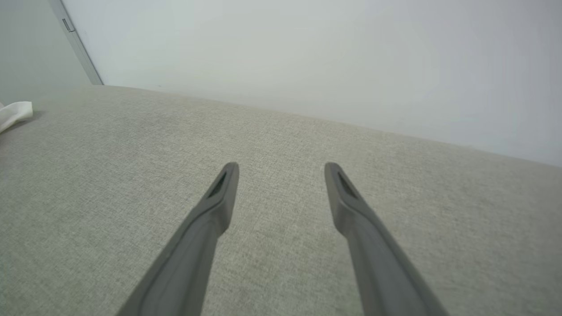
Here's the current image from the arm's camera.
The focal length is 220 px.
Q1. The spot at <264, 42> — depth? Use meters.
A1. 0.435 meters

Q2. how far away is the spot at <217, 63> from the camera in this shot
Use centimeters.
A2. 50.4 centimeters

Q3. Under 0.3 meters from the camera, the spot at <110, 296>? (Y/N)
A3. Y

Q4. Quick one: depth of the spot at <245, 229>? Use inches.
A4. 6.5 inches

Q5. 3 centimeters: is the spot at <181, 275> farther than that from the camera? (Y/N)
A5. Y

